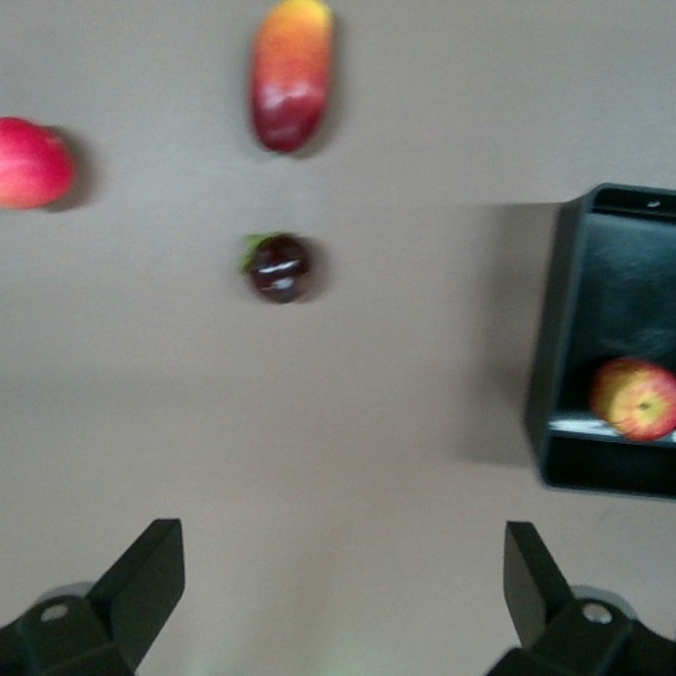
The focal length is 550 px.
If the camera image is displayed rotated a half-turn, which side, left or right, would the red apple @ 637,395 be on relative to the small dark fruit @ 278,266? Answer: Left
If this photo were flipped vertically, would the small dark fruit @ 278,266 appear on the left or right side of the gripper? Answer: Left
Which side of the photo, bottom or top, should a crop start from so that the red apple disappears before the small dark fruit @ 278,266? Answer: Bottom
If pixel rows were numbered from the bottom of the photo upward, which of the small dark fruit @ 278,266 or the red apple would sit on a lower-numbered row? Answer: The red apple
